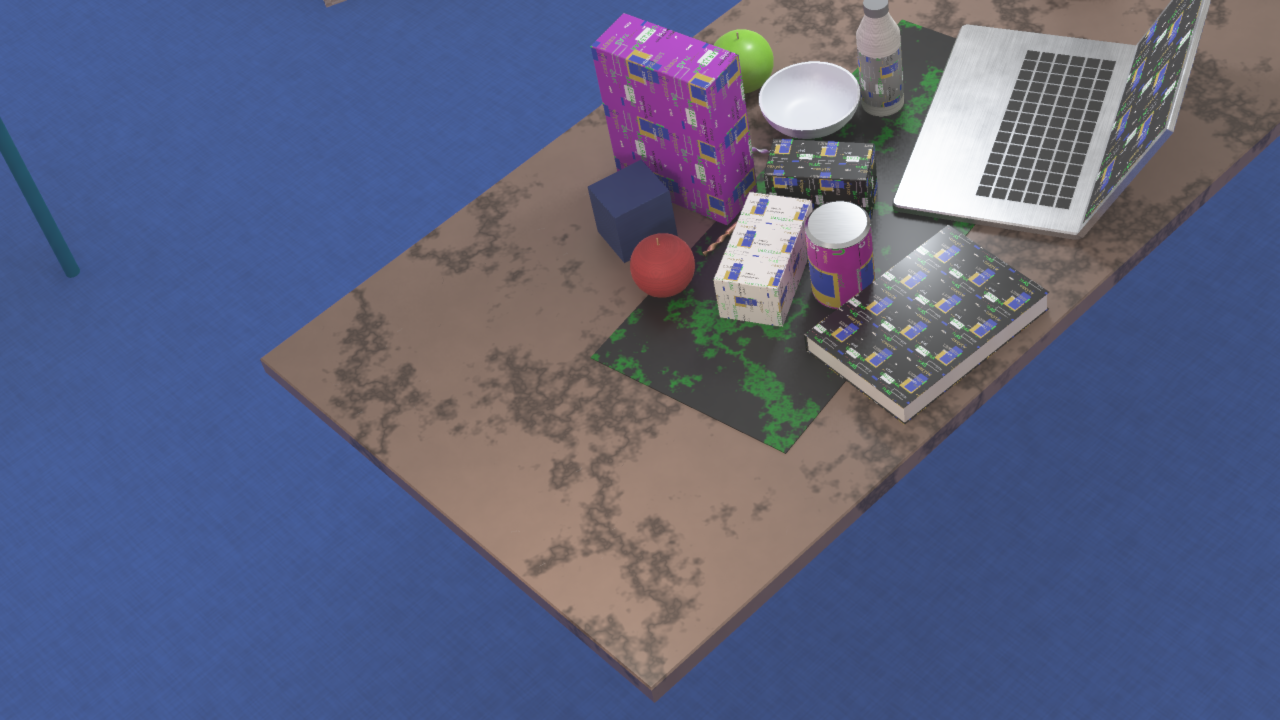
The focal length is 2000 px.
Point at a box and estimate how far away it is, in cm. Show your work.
Location: (631, 208)
Edges: (613, 173), (646, 236)
Apparent size = sqrt((646 - 613)**2 + (236 - 173)**2) = 71 px
Actual size ~ 8.5 cm
Distance = focal length * actual size / apparent size = 2000 * 8.5 / 71 = 239.4 cm
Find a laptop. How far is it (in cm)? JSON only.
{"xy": [1047, 124], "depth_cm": 243.3}
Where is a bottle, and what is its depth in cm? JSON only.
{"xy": [879, 60], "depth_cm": 243.3}
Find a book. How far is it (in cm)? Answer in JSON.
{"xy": [926, 323], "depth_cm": 223.2}
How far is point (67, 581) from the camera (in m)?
3.30
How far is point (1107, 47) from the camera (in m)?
2.51
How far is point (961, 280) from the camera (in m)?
2.27
